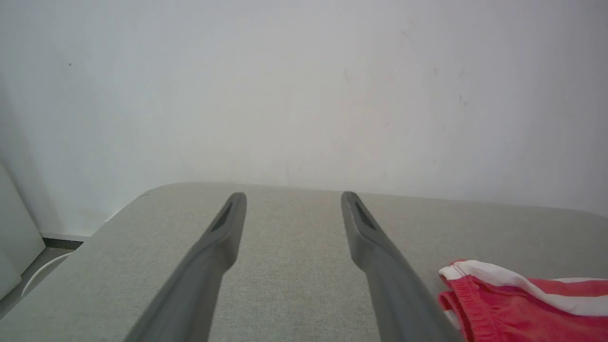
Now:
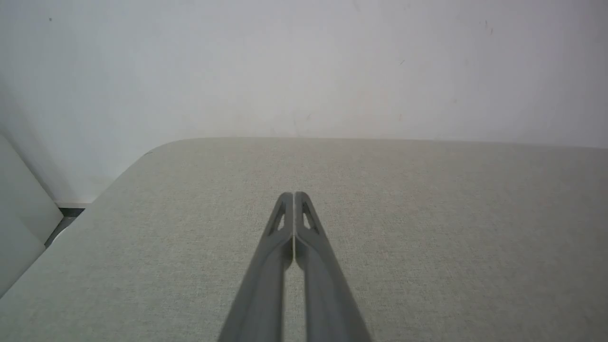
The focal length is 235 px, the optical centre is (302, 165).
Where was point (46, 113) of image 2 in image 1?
[50, 145]
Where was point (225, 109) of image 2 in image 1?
[223, 154]
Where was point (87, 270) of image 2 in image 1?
[76, 314]
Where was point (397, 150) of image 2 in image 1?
[380, 206]
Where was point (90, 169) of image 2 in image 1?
[82, 201]
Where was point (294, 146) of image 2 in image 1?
[284, 197]
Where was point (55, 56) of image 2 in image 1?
[69, 95]
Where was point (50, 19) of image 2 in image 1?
[70, 63]
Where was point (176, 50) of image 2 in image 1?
[184, 100]
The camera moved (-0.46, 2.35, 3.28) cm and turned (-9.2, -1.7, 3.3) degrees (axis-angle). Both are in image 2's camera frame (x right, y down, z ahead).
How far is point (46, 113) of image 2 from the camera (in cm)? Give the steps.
In image 1: (50, 145)
Lens distortion: too large to triangulate
Depth by eye ≈ 57.7 cm
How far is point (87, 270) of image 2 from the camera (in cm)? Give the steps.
In image 1: (76, 314)
Lens distortion: too large to triangulate
Depth by eye ≈ 21.4 cm
